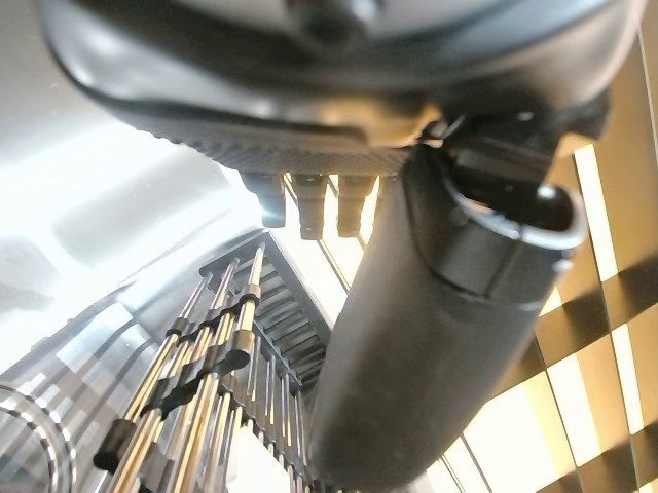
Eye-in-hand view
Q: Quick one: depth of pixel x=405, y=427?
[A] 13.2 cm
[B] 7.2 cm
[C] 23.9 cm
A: [B]
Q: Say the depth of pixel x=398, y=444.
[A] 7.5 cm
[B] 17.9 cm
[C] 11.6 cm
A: [A]
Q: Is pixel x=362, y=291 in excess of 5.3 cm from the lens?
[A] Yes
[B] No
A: [A]
